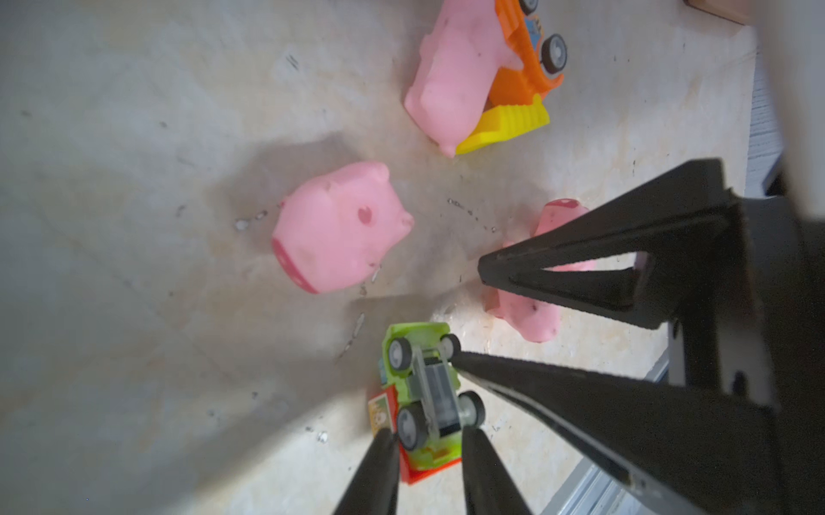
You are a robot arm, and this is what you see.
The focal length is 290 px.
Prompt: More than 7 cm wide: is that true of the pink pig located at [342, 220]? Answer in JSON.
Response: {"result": false}

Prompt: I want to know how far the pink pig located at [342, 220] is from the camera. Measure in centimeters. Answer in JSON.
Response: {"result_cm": 8.0}

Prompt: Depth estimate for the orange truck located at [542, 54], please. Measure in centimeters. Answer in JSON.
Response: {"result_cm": 11.4}

